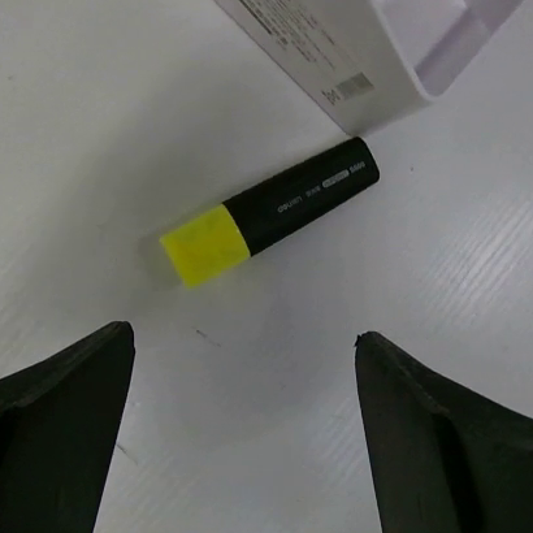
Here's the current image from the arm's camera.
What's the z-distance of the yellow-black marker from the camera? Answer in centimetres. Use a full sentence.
From the lens, the yellow-black marker is about 22.3 cm away.
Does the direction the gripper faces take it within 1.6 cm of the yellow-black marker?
no
